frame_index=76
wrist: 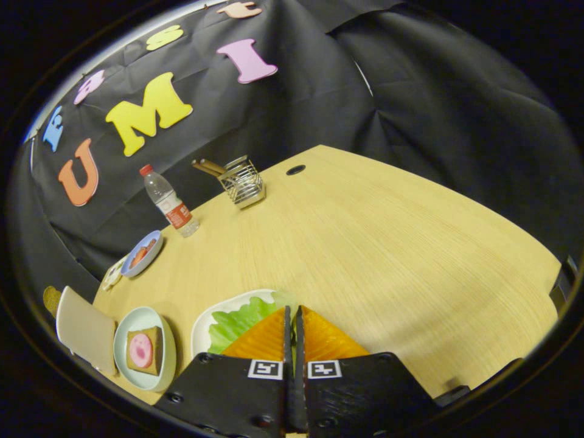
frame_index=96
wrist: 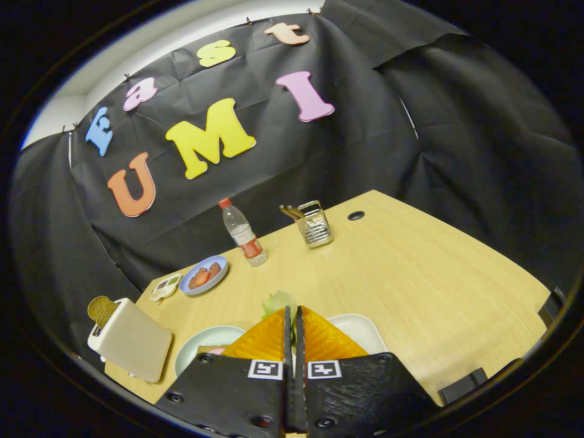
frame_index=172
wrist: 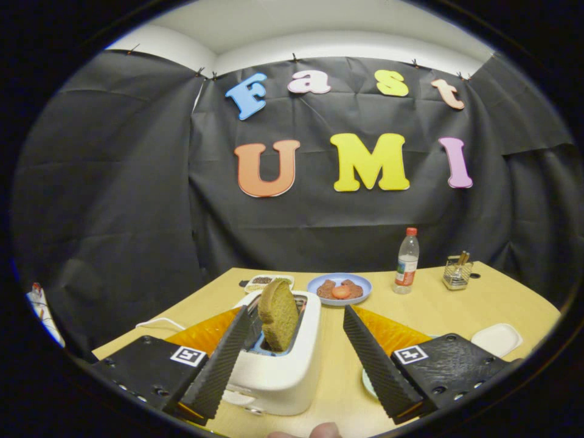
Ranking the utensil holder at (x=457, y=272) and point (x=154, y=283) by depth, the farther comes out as point (x=154, y=283).
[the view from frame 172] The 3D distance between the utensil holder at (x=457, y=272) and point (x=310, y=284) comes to 498 mm.
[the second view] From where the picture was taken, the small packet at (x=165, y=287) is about 612 mm away.
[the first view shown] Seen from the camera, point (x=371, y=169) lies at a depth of 375 mm.
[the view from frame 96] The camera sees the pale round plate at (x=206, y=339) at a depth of 289 mm.
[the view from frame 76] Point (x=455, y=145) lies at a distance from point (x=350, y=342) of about 706 mm.
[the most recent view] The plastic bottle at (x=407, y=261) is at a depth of 488 mm.
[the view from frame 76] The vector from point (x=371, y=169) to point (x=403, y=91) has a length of 482 mm.
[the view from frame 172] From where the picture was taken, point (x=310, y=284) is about 605 mm away.
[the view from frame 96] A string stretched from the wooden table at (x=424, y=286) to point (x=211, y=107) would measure 1014 mm.
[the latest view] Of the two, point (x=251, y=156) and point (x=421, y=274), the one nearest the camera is point (x=421, y=274).
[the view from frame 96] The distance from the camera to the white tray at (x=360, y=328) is 232 mm.
